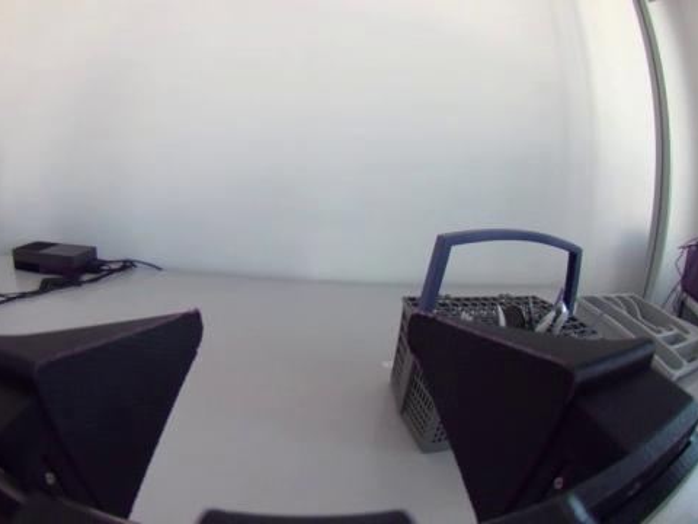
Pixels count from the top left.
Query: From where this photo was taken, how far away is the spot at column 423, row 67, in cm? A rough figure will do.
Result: The spot at column 423, row 67 sits about 73 centimeters away.
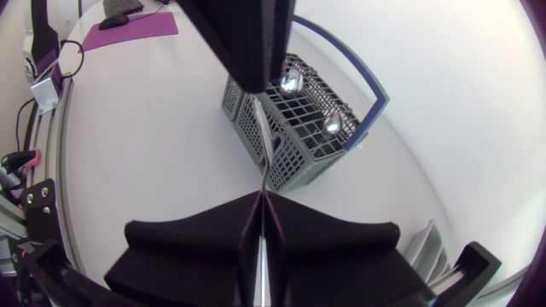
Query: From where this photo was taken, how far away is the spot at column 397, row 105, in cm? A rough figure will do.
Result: The spot at column 397, row 105 sits about 57 centimeters away.
